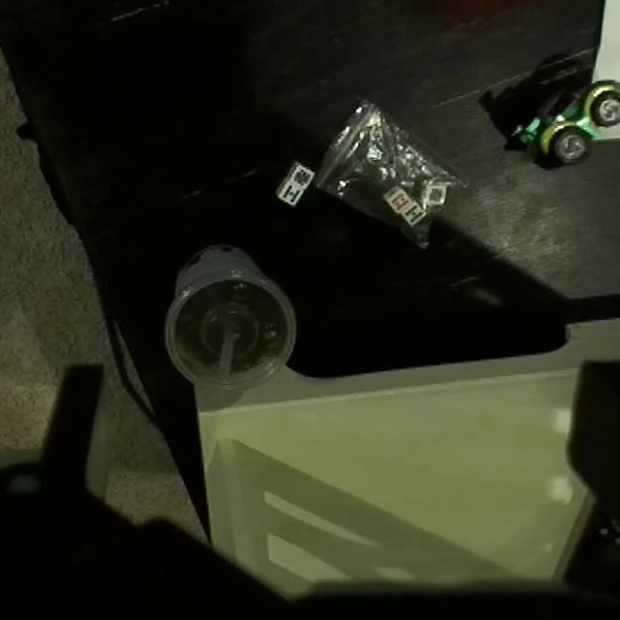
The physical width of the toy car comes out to 4.7 centimetres.
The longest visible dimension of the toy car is 7.8 centimetres.
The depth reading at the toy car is 66.7 centimetres.
